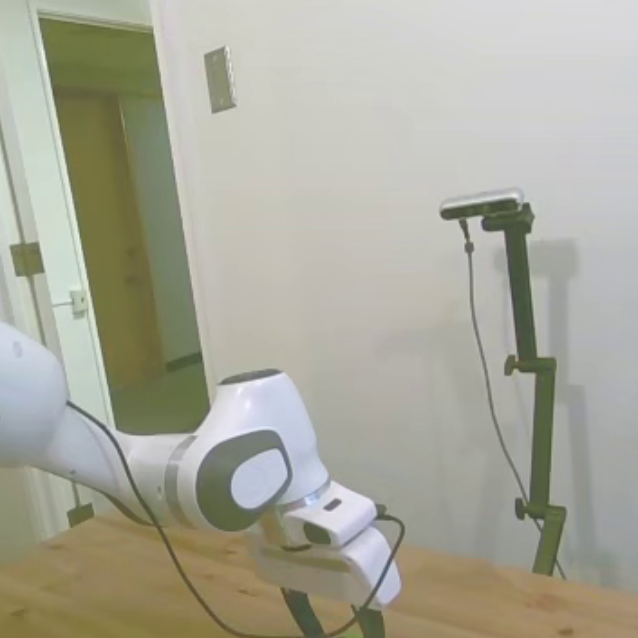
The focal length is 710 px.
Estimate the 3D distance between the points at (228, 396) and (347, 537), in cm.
17.7
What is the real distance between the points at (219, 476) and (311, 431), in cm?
13.5
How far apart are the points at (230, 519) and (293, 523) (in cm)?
9.4
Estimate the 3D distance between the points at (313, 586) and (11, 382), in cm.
41.1
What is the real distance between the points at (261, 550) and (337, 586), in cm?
11.6
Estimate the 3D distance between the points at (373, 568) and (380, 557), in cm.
1.4
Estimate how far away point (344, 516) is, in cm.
69.1
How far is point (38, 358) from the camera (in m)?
0.517
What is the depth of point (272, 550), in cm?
79.8
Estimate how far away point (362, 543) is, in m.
0.690
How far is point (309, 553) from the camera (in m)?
0.747
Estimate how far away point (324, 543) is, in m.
0.691
